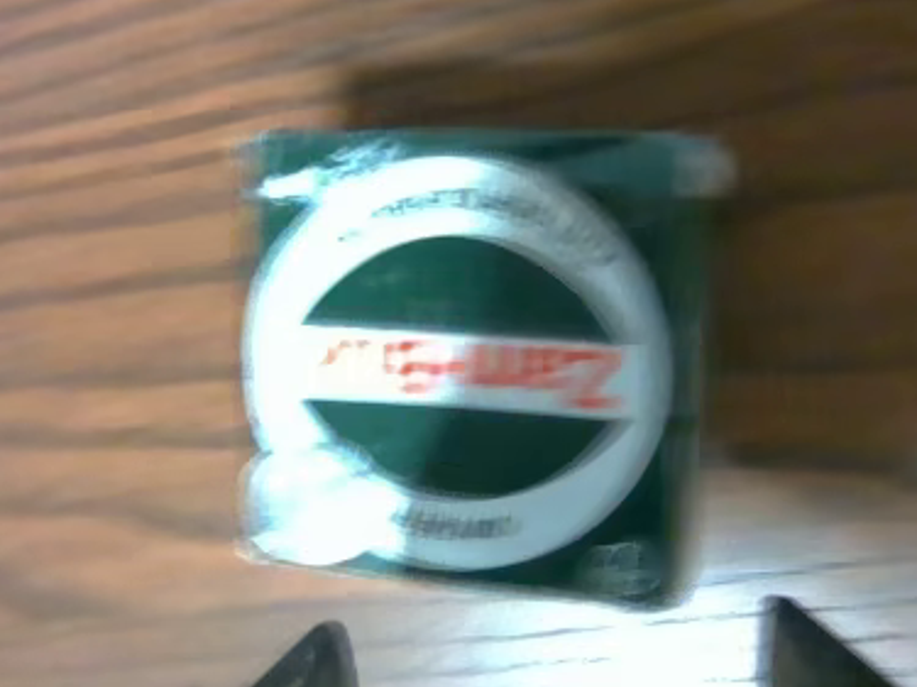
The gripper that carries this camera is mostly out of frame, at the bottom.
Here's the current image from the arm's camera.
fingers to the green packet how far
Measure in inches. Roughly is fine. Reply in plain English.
It measures 2 inches.
